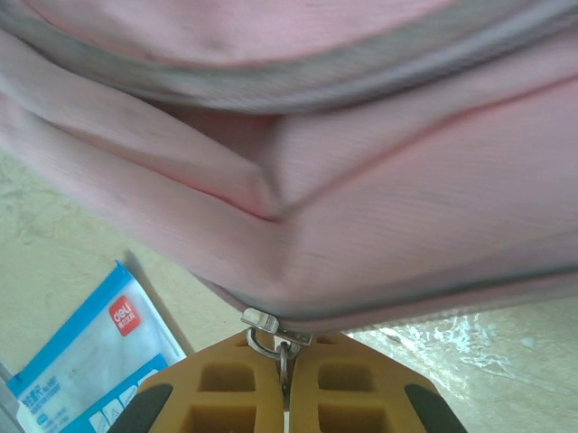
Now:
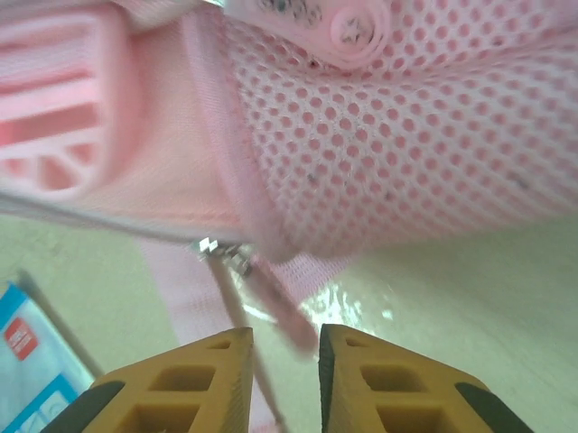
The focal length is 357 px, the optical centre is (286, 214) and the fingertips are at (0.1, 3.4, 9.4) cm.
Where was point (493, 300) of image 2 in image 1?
out of view
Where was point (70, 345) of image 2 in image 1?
[169, 327]
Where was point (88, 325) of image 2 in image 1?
[187, 311]
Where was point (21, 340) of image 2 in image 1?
[125, 317]
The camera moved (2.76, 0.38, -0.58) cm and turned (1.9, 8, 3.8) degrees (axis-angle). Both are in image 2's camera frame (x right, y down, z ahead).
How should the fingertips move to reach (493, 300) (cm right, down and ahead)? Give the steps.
Same point in image 1: out of view, so can't triangulate
Estimated depth ≈ 11.6 cm
Right of the camera = (x − centre x) × depth / focal length = (493 − 286) × 11.6 / 357 = 6.7 cm
Down from the camera = (y − centre y) × depth / focal length = (300 − 214) × 11.6 / 357 = 2.8 cm
From the fingertips = (right, down, depth) − fingertips = (6.7, 2.8, 11.6) − (0.1, 3.4, 9.4) = (6.6, -0.6, 2.2) cm
Would closing now pinch that exact spot? no
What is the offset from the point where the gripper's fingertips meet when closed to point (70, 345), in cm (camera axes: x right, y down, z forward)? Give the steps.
Same point in image 1: (169, 327)
Lens distortion: small
Corrected for the turn = (169, 327) rotated by (-1.9, -8, -3.8) degrees = (118, 357)
Disparity in x = 118 − 70 = 48 px
Pixels from centre = 118 − 286 = -168 px
Depth = (focal length × move right − pixels from centre × move ahead) / disparity = (357 × 2.76 − (-168) × (-0.58)) / 48 = (985.32 − 97.44) / 48 = 887.88 / 48 = 18.5 cm
Right of the camera ≈ -11.3 cm
Down from the camera ≈ 6.9 cm
From the fingertips = (right, down, depth) − fingertips = (-11.3, 6.9, 18.5) − (0.1, 3.4, 9.4) = (-11.4, 3.5, 9.1) cm
Would closing now pinch that exact spot? no
